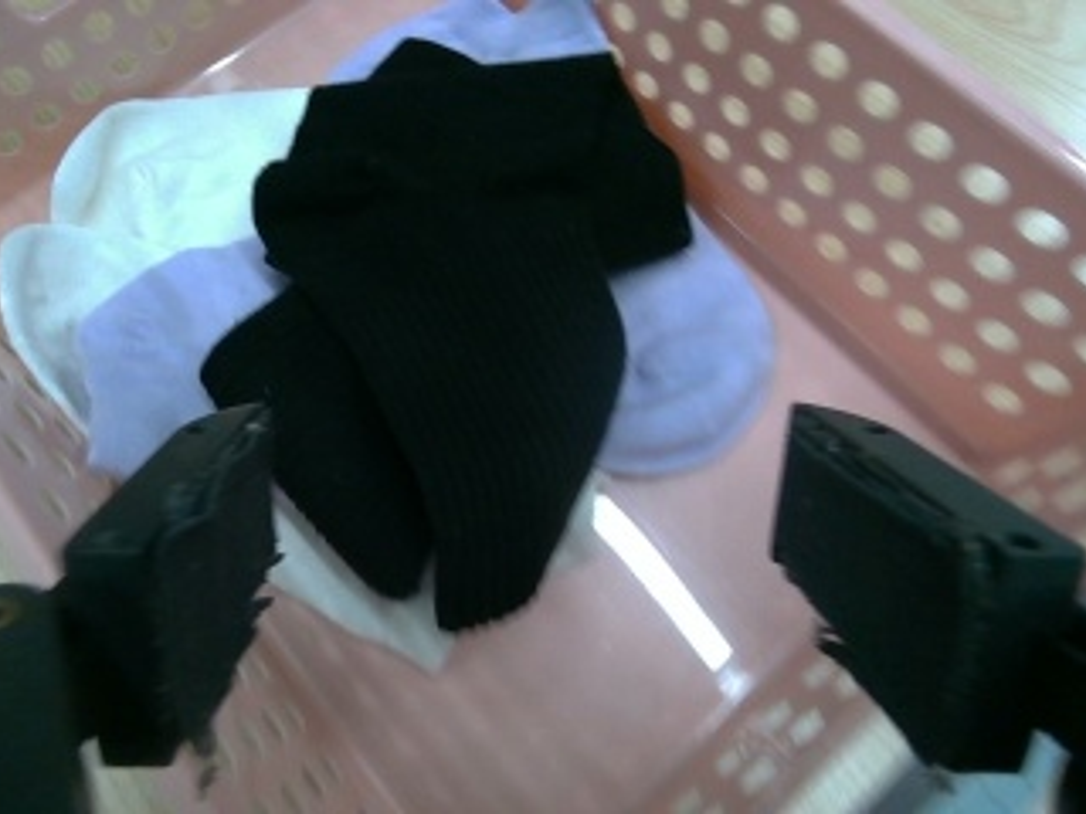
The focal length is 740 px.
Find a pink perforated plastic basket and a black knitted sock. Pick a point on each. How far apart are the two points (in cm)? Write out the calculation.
Pink perforated plastic basket: at (962, 266), depth ≈ 18.0 cm
Black knitted sock: at (279, 364), depth ≈ 18.5 cm
Offset across the image ≈ 17.0 cm
Depth offset = 18.5 − 18.0 = 0.5 cm
Total distance = √(offset across the image² + depth offset²) = √(17.0² + 0.5²) = 17.0 cm
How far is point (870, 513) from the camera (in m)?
0.08
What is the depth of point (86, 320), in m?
0.22
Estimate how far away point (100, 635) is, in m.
0.07
